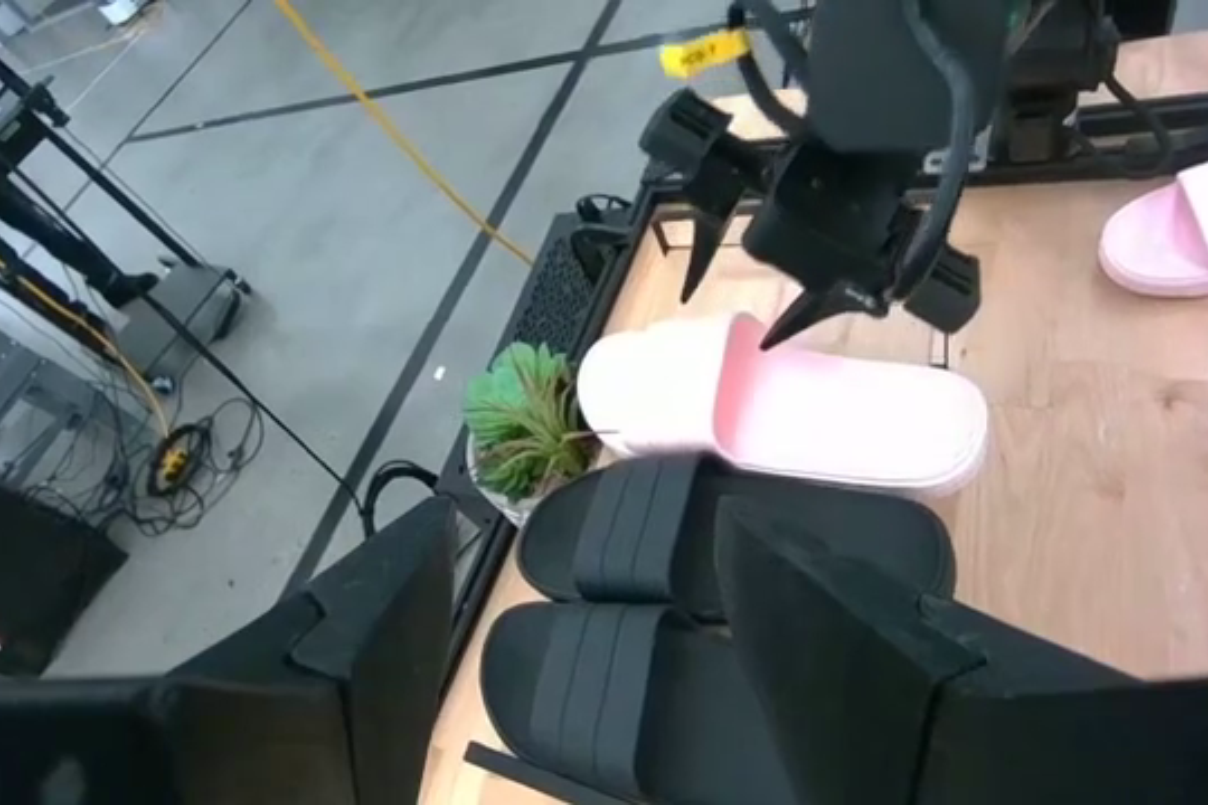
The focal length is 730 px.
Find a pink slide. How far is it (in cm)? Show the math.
Position in the image: (806, 414)
Edges: (579, 370), (985, 426)
Apparent size = √((985 − 579)² + (426 − 370)²) = 410 px
Real size ≈ 24.7 cm
Distance from the camera = focal length × real size ÷ apparent size = 730 × 24.7 ÷ 410 = 44.0 cm
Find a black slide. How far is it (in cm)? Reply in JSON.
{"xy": [618, 537], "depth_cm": 40.4}
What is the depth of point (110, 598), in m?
2.294
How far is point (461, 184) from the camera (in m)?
2.704
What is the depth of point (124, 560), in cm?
237.2
